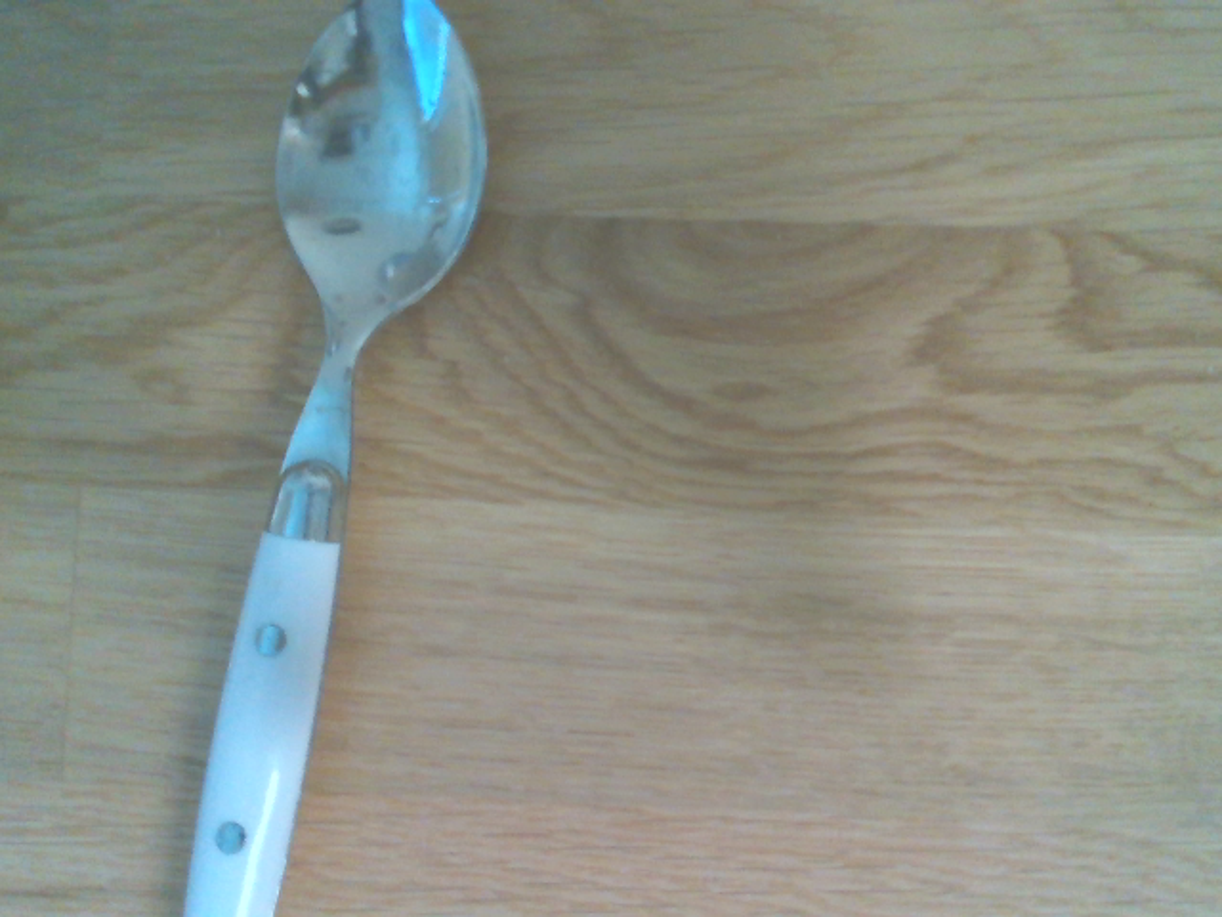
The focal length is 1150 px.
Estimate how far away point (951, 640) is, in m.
0.199
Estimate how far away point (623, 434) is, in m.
0.202
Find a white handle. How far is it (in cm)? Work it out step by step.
Position in the image: (273, 682)
Endpoints: (216, 721), (309, 739)
Span in pixels = √((309 - 216)² + (739 - 721)²) = 95 px
True span ≈ 1.5 cm
Distance = focal length × true span / span in pixels = 1150 × 1.5 / 95 = 18.2 cm
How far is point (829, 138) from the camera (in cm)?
20.3
